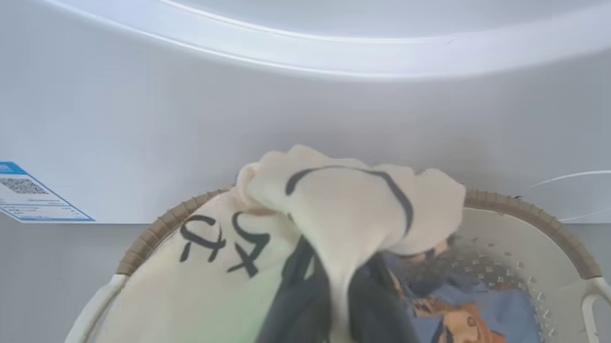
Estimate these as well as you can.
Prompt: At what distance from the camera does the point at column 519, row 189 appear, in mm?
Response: 287 mm

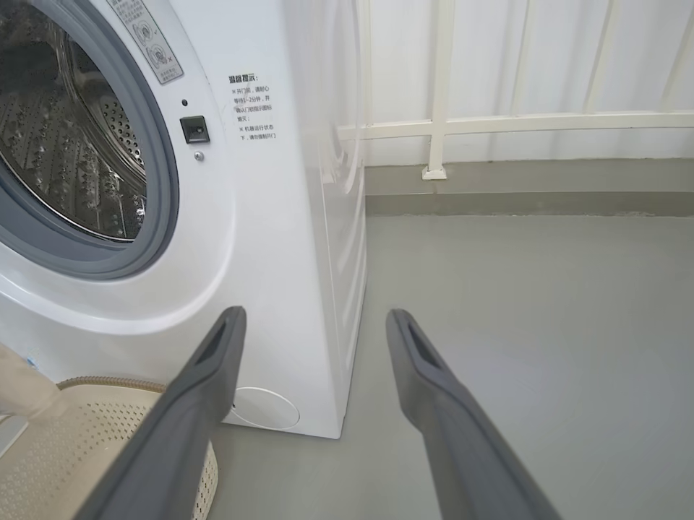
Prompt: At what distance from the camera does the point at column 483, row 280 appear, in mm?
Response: 836 mm

